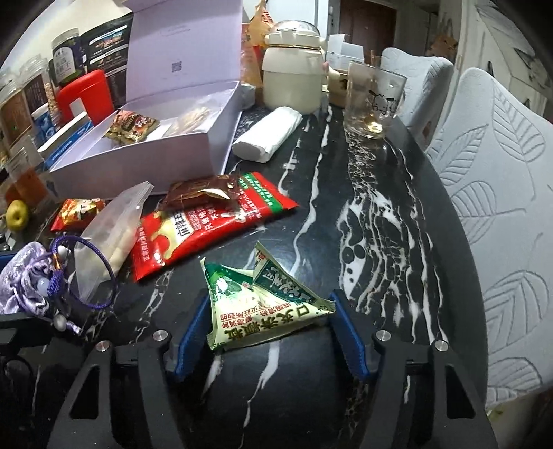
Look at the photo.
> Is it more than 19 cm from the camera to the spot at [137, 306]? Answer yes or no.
No.
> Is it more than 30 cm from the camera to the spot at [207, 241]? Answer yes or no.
No.
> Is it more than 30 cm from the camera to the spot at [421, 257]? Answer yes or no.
No.
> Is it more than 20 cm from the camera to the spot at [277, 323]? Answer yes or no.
No.
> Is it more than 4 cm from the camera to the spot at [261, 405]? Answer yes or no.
Yes.
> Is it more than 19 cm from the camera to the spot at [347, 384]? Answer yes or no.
No.
